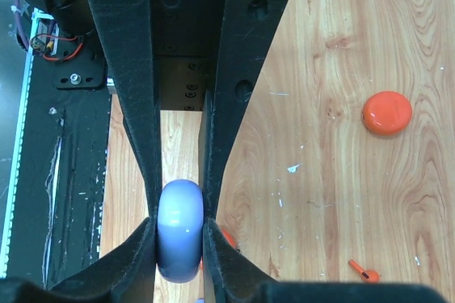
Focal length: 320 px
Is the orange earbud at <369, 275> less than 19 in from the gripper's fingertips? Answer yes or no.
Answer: yes
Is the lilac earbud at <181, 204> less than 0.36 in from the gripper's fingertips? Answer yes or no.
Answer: no
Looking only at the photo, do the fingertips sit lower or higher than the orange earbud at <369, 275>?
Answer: higher
